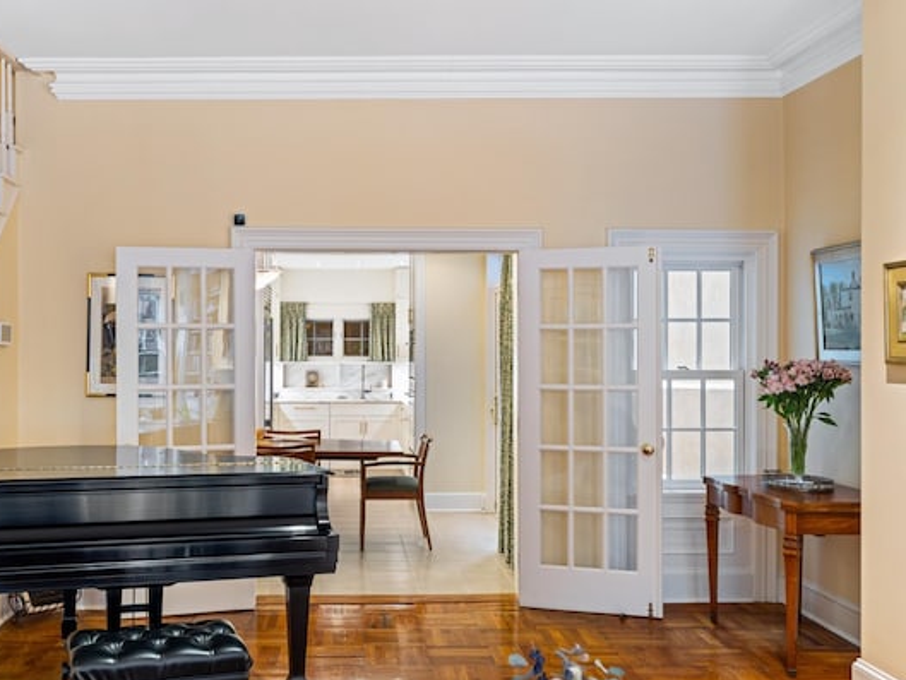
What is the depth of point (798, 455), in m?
3.873
